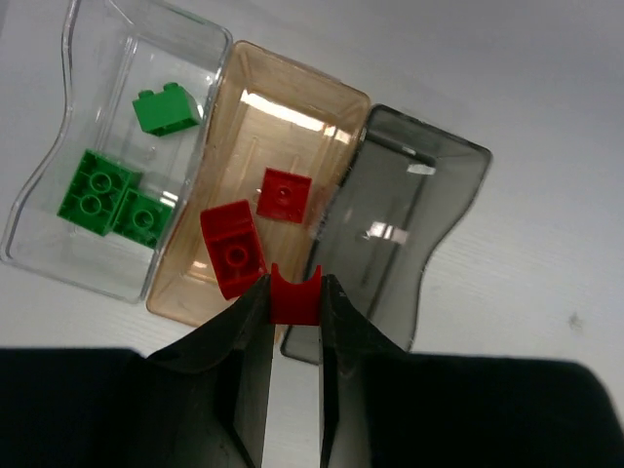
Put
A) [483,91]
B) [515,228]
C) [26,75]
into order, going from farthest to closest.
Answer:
1. [515,228]
2. [483,91]
3. [26,75]

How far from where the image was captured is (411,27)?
10.59 inches

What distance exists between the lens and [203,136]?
214 millimetres

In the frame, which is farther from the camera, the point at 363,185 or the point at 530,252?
the point at 530,252

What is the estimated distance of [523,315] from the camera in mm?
317

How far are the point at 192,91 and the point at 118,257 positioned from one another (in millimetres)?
129

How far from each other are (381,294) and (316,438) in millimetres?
133

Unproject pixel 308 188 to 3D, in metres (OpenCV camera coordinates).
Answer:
(0.000, -0.034, 0.255)

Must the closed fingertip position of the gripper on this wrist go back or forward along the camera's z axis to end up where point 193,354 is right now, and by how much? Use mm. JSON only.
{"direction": "back", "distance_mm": 76}

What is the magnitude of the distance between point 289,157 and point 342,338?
0.674 feet

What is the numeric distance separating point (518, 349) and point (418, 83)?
0.768 feet

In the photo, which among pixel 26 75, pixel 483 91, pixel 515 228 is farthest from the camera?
pixel 515 228

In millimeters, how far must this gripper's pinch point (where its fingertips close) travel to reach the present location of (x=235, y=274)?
99

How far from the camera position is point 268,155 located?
271 millimetres

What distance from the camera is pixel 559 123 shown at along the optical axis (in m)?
0.292

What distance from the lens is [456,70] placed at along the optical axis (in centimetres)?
27.7

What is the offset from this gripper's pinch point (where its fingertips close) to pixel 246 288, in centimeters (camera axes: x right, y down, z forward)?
(-3.4, 1.4, 9.3)

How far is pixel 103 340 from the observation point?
282 mm

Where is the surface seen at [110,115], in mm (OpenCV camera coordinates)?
(-133, -84, 254)

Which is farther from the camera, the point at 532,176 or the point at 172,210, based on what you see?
the point at 532,176

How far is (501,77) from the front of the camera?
282mm

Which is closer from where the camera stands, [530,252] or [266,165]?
[266,165]

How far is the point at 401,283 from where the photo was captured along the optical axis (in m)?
0.299

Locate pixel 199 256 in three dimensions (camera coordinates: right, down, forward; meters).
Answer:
(-0.079, 0.012, 0.277)

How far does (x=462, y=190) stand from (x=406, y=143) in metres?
0.055

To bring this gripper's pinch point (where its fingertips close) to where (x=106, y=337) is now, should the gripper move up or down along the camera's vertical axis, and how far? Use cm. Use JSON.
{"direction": "down", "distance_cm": 5.6}

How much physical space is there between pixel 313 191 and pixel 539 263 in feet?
0.647
